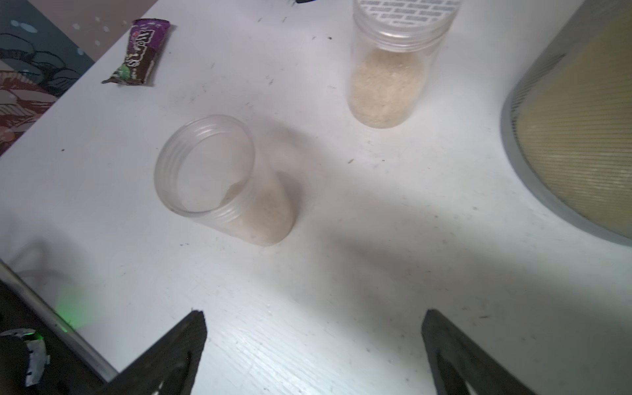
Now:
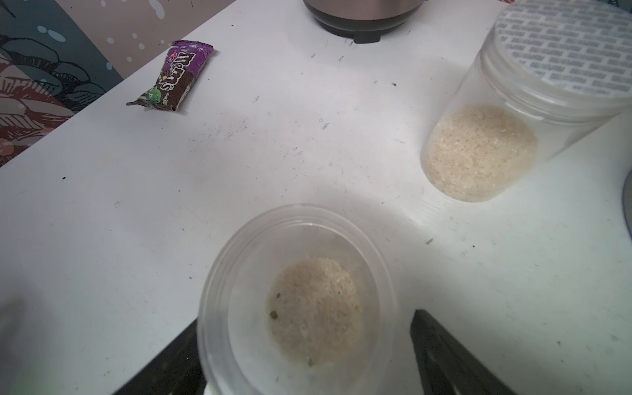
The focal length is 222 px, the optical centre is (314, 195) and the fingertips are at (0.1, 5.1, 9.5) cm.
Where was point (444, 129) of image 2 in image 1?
[360, 70]
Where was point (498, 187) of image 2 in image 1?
[396, 110]
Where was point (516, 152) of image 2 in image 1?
[408, 81]
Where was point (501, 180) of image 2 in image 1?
[397, 104]
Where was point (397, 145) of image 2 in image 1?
[330, 90]
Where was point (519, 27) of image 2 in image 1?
out of view
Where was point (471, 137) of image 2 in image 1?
[378, 74]
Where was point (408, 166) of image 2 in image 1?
[337, 106]
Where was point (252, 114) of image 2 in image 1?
[210, 79]
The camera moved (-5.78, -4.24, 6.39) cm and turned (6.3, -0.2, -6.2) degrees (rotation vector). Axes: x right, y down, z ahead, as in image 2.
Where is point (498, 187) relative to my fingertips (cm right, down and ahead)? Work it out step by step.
Same point in image 1: (396, 110)
Lens distortion: small
With the camera's turn undone = (396, 110) rotated by (-6.3, 0.2, 6.2) degrees = (401, 146)
Disparity in x = 401 - 498 = -97 px
Pixels from centre = 401 - 314 = 87 px
Depth = (focal length * move right - pixels from centre * move ahead) / disparity = (222 * (-5.78) - 87 * 6.39) / (-97) = (-1283.16 - 555.93) / (-97) = -1839.09 / (-97) = 19.0 cm
Right of the camera ~ 15.9 cm
Down from the camera ~ -0.6 cm
Offset = (right, down, depth) - fingertips = (15.9, -0.6, 19.0) - (0.1, 5.1, 9.5) = (15.8, -5.7, 9.5) cm
Would closing now pinch that exact spot? no
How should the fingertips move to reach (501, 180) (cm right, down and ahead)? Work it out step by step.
Same point in image 1: (397, 104)
Lens distortion: small
With the camera's turn undone = (397, 104) rotated by (-6.3, 0.2, 6.2) degrees = (403, 140)
Disparity in x = 403 - 501 = -98 px
Pixels from centre = 403 - 314 = 89 px
Depth = (focal length * move right - pixels from centre * move ahead) / disparity = (222 * (-5.78) - 89 * 6.39) / (-98) = (-1283.16 - 568.71) / (-98) = -1851.87 / (-98) = 18.9 cm
Right of the camera = (x - centre x) * depth / focal length = (501 - 314) * 18.9 / 222 = 15.9 cm
Down from the camera = (y - centre y) * depth / focal length = (180 - 195) * 18.9 / 222 = -1.3 cm
Offset = (right, down, depth) - fingertips = (15.9, -1.3, 18.9) - (0.1, 5.1, 9.5) = (15.8, -6.4, 9.4) cm
Would closing now pinch that exact spot? no
